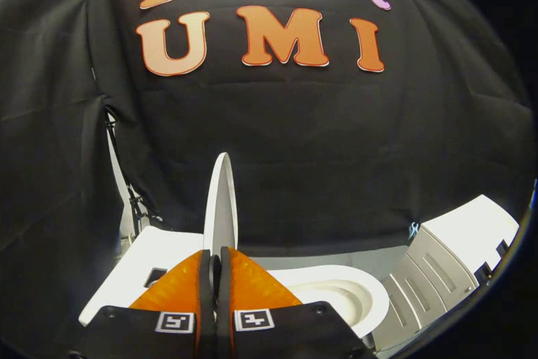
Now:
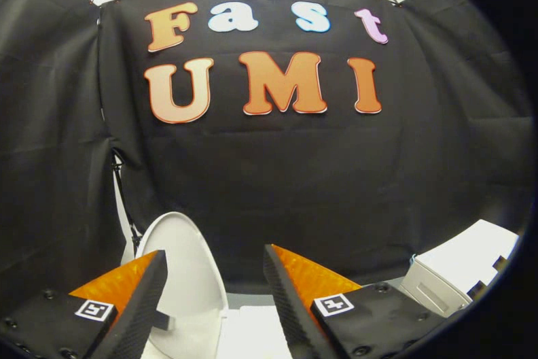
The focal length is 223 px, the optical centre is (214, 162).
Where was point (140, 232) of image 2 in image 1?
[138, 193]
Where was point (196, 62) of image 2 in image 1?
[191, 15]
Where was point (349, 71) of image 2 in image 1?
[351, 30]
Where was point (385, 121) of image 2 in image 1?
[388, 81]
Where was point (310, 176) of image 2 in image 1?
[312, 131]
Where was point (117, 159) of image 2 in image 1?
[111, 117]
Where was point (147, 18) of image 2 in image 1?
out of view
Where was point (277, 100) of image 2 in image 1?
[277, 51]
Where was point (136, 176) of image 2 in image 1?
[131, 133]
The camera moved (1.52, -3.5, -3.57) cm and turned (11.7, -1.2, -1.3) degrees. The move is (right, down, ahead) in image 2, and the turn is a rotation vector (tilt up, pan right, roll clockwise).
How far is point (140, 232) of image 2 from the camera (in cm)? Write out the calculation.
Same point in image 1: (138, 193)
Lens distortion: too large to triangulate
Depth by eye ≈ 121.1 cm
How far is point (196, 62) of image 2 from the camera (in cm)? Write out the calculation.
Same point in image 1: (191, 15)
Lens distortion: too large to triangulate
Depth by eye ≈ 96.8 cm
